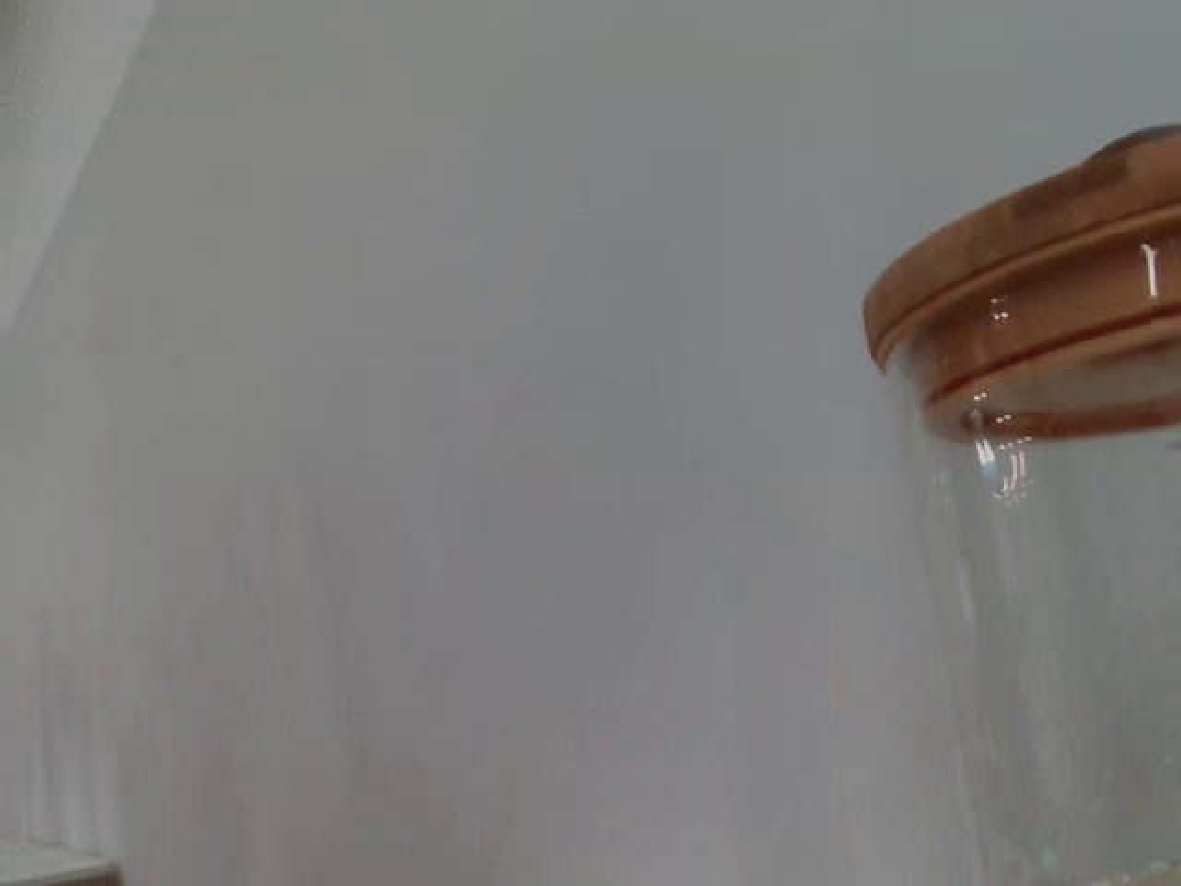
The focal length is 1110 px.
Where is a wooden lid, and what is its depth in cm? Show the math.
Location: (1121, 194)
Edge pixels: (1006, 198), (1041, 274)
Size in the image = √((1041 - 1006)² + (274 - 198)²) = 84 px
Real size ≈ 1.7 cm
Depth = focal length · real size / size in the image = 1110 · 1.7 / 84 = 22.5 cm
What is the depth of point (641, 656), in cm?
57.2
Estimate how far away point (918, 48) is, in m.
0.411
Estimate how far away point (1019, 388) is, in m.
0.257
